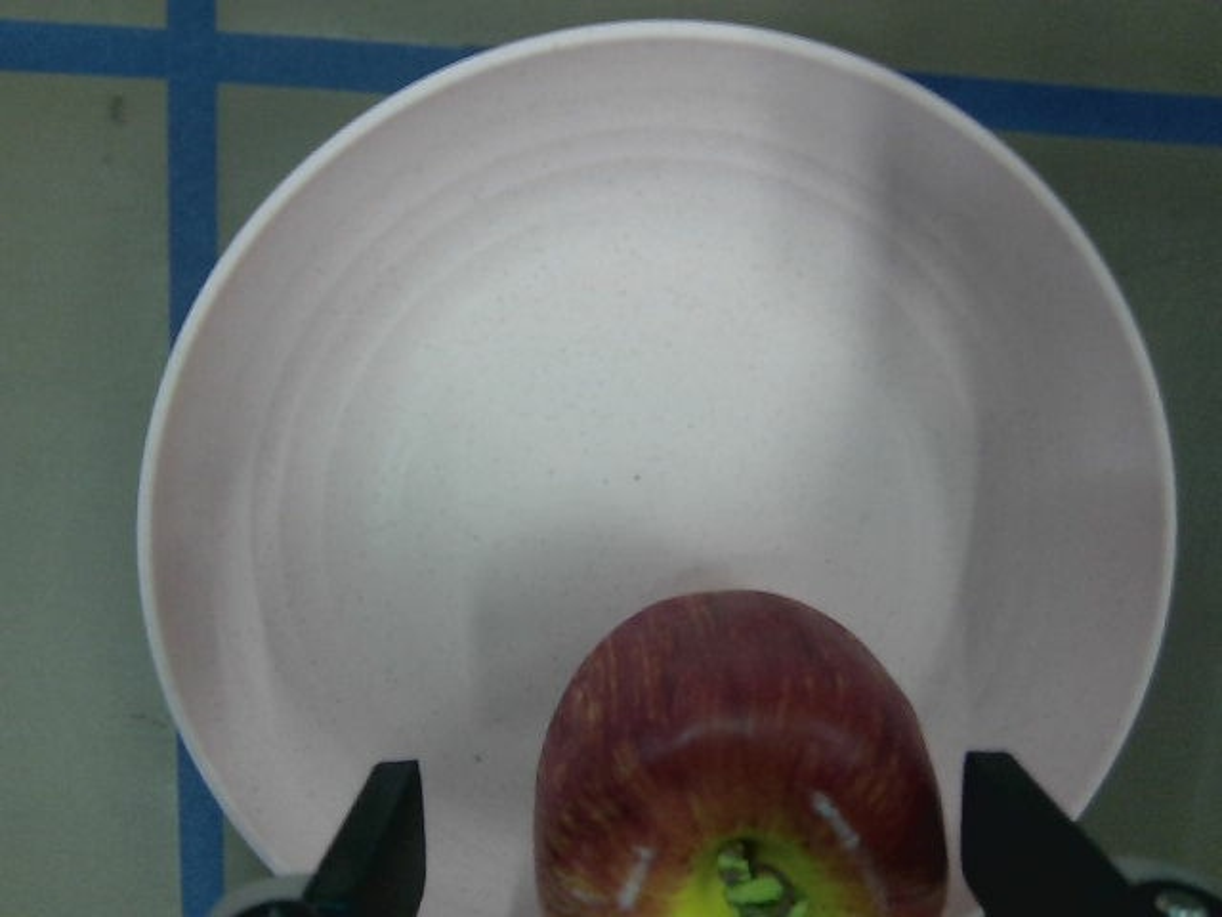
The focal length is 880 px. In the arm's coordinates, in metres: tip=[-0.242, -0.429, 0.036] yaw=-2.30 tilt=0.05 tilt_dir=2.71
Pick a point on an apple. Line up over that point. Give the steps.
Apple: pixel (736, 768)
Going straight down, the gripper lands at: (684, 778)
Offset right in the picture ~ 0.005 m
Offset up in the picture ~ 0.017 m
Picture right, in the arm's axes = (cos(yaw), sin(yaw)) = (cos(-2.30), sin(-2.30)) = (-0.666, -0.746)
Picture up, in the arm's axes = (-sin(yaw), cos(yaw)) = (0.746, -0.666)
Move = offset right * picture right + offset up * picture up = 0.005 * (-0.666, -0.746) + 0.017 * (0.746, -0.666) = (0.009, -0.015) m
New position = tip + move = (-0.242, -0.429) + (0.009, -0.015) = (-0.233, -0.444) m
Length of the move = sqrt(0.009**2 + (-0.015)**2) = 0.017 m
Already lined up (within 0.02 m)? 0.017 < 0.02, so yes
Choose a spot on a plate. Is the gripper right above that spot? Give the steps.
Plate: pixel (638, 314)
Going straight down, the gripper lands at: (684, 778)
Offset right in the picture ~ -0.007 m
Offset up in the picture ~ 0.084 m
Picture right, in the arm's axes = (cos(yaw), sin(yaw)) = (cos(-2.30), sin(-2.30)) = (-0.666, -0.746)
Picture up, in the arm's axes = (-sin(yaw), cos(yaw)) = (0.746, -0.666)
Move = offset right * picture right + offset up * picture up = -0.007 * (-0.666, -0.746) + 0.084 * (0.746, -0.666) = (0.067, -0.051) m
New position = tip + move = (-0.242, -0.429) + (0.067, -0.051) = (-0.175, -0.480) m
Length of the move = sqrt(0.067**2 + (-0.051)**2) = 0.084 m
Lined up (within 0.02 m)? 0.084 >= 0.02, so no
